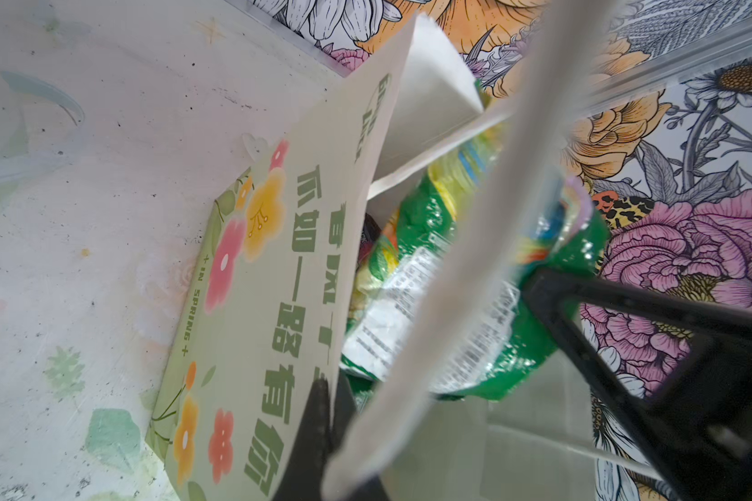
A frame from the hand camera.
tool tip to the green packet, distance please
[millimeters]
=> approx 95 mm
